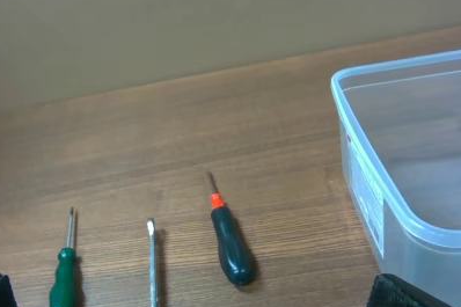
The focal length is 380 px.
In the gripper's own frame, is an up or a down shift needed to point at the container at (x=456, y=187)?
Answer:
Shift down.
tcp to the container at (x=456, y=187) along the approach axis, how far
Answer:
About 198 millimeters along the axis.
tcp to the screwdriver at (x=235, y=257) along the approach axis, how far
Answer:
About 148 millimeters along the axis.
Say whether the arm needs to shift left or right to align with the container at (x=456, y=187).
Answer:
Pretty sure it's right.
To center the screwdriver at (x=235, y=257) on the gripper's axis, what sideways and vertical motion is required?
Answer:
Move 31 millimeters right and 117 millimeters down.
